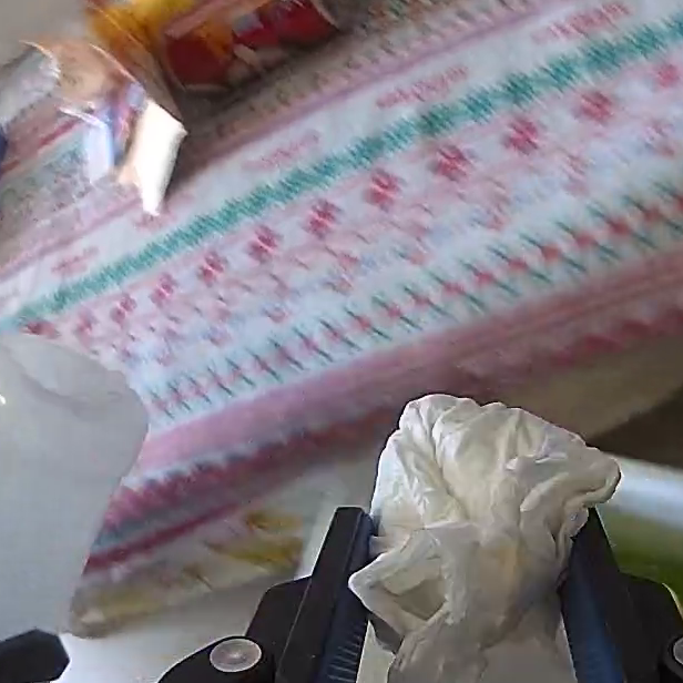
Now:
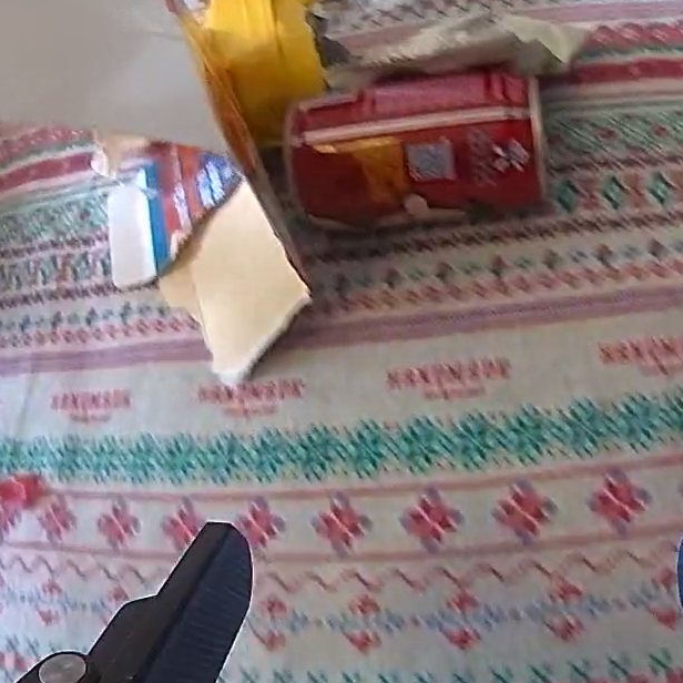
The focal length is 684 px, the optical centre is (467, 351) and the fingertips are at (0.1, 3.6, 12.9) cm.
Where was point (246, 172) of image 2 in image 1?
[140, 78]
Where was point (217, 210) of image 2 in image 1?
[142, 112]
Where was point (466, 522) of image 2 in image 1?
[284, 239]
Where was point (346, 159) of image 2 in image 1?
[195, 39]
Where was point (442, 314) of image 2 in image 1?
[278, 119]
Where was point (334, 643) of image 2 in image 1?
[203, 348]
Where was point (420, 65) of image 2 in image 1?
out of view
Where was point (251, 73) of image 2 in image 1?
[155, 21]
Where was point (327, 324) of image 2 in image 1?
[210, 153]
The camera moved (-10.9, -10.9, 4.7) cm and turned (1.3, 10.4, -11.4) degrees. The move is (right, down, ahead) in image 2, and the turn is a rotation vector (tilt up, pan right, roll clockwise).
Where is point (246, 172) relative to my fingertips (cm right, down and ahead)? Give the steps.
Same point in image 1: (140, 78)
Lens distortion: too large to triangulate
Depth by eye ≈ 17.3 cm
Right of the camera ≈ -6.0 cm
Down from the camera ≈ -4.8 cm
Offset = (right, down, depth) - fingertips = (-6.0, -4.8, 17.3) - (0.1, 3.6, 12.9) = (-6.1, -8.4, 4.4) cm
Between the fingers? no
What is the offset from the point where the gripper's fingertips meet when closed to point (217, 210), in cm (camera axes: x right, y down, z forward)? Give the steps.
Same point in image 1: (142, 112)
Lens distortion: too large to triangulate
Depth by eye ≈ 25.0 cm
Right of the camera ≈ -9.7 cm
Down from the camera ≈ -5.5 cm
Offset = (right, down, depth) - fingertips = (-9.7, -5.5, 25.0) - (0.1, 3.6, 12.9) = (-9.8, -9.1, 12.1) cm
Between the fingers? no
